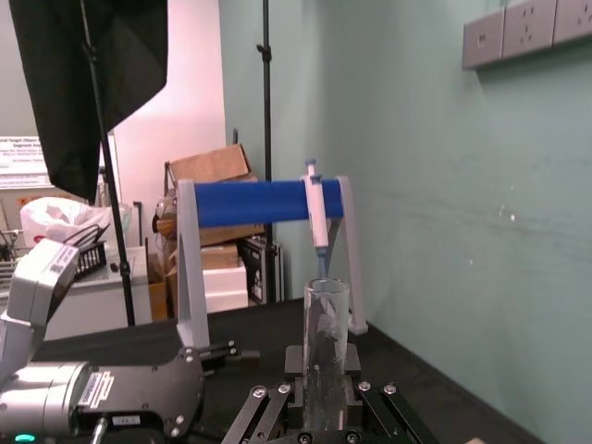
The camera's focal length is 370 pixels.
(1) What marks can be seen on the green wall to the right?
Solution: Small pale chips and scuffs
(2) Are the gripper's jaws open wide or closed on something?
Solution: The gripper is closed around a clear cylinder.
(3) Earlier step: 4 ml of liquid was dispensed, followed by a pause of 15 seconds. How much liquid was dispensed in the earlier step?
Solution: In the earlier step, 4 ml of liquid was dispensed.
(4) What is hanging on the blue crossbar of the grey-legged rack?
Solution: White pipettes with blue tops are hanging on the blue crossbar.
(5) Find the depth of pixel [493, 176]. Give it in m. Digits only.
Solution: 0.737
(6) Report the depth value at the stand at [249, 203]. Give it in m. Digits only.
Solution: 0.573
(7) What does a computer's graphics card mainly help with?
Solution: A graphics card mainly helps a computer draw images and video on the screen.
